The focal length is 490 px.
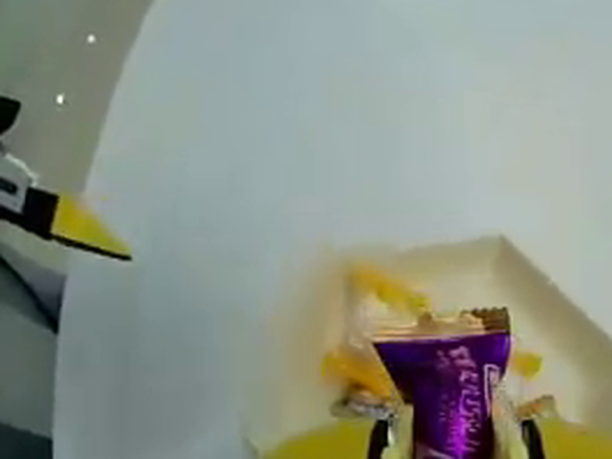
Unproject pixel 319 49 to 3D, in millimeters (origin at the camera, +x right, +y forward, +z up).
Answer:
(7, 468, 178)

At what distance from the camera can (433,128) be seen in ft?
1.269

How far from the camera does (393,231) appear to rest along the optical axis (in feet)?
1.127

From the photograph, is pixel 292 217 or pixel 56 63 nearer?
pixel 292 217

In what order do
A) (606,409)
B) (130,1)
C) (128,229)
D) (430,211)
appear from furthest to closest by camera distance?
(130,1), (128,229), (430,211), (606,409)

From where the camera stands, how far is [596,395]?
0.785ft

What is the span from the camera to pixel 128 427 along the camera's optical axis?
307 mm

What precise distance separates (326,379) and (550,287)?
14.7 centimetres

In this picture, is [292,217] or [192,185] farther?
[192,185]

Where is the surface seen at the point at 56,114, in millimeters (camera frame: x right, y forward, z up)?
(-1162, 1962, 477)

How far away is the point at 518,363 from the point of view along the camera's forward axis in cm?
26.6

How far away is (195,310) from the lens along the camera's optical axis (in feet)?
1.124

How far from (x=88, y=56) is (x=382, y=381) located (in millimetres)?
2395

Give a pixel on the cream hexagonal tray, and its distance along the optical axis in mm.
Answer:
[576, 335], 252 mm

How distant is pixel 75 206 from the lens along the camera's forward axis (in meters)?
0.247

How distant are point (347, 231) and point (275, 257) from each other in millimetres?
55

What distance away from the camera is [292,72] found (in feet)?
1.493

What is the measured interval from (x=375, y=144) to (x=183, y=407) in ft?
0.811

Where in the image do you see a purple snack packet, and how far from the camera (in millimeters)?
(449, 427), 116 millimeters
